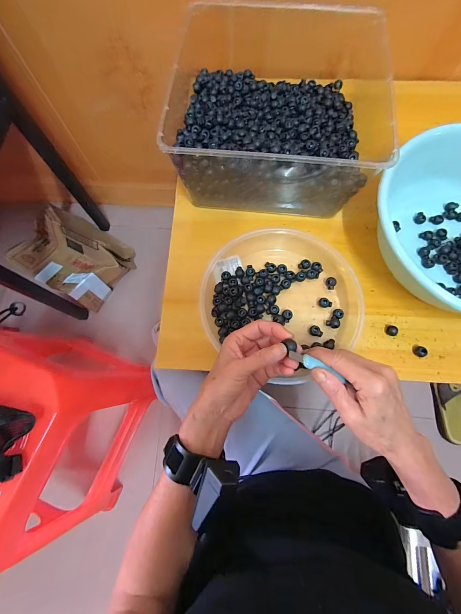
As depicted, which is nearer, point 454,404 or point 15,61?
point 15,61

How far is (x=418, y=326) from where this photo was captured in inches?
16.81

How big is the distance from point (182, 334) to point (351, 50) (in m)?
0.618

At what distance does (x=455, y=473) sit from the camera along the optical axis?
87.2 centimetres

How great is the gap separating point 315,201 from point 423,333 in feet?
0.840

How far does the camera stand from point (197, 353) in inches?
17.22

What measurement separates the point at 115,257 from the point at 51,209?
0.242 metres

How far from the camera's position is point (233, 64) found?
561mm

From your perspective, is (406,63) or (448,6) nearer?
(448,6)

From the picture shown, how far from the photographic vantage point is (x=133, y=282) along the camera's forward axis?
0.992 meters

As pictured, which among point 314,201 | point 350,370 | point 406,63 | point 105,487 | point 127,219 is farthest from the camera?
point 127,219

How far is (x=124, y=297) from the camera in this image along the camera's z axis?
0.976 meters

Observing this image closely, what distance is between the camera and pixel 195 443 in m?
0.289

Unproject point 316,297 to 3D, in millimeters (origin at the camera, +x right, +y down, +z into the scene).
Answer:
(133, -16, 434)

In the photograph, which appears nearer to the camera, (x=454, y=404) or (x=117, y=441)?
(x=117, y=441)

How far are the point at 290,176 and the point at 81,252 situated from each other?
748mm

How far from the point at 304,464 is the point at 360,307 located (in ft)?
0.794

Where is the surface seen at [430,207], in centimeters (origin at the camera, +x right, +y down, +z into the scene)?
(33.7, -16.8, 47.1)

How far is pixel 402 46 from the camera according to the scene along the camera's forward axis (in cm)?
53.4

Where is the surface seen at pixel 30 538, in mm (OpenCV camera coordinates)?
(-343, 397, 477)

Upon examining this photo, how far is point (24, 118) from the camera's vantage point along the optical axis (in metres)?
0.601

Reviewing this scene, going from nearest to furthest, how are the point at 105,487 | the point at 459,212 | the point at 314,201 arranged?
the point at 314,201
the point at 459,212
the point at 105,487

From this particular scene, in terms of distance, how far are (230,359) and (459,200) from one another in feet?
1.574
